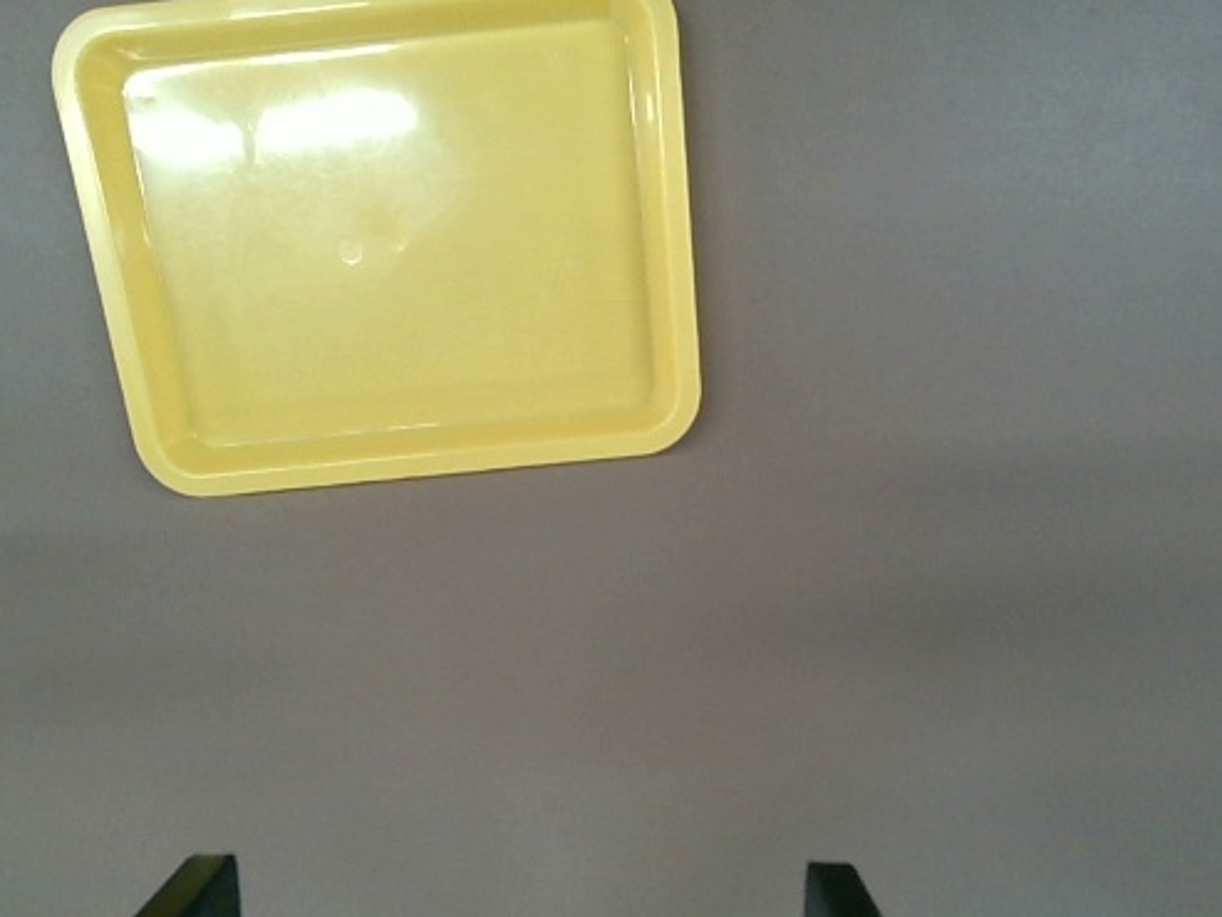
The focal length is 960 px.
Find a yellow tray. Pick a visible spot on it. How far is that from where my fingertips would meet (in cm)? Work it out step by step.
Where the fingertips would meet: at (533, 881), depth ≈ 16.4 cm
Yellow tray: at (387, 204), depth ≈ 55.0 cm
Forward = object depth - fingertip depth = 55.0 - 16.4 = 38.6 cm
Right of the fingertips ≈ -10.9 cm
Down from the fingertips ≈ -24.8 cm
Distance = sqrt(forward^2 + right^2 + down^2) = sqrt(38.6^2 + (-10.9)^2 + (-24.8)^2) = 47.2 cm
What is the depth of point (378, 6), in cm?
50.3
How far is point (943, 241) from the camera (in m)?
0.558
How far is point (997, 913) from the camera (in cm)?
68.3
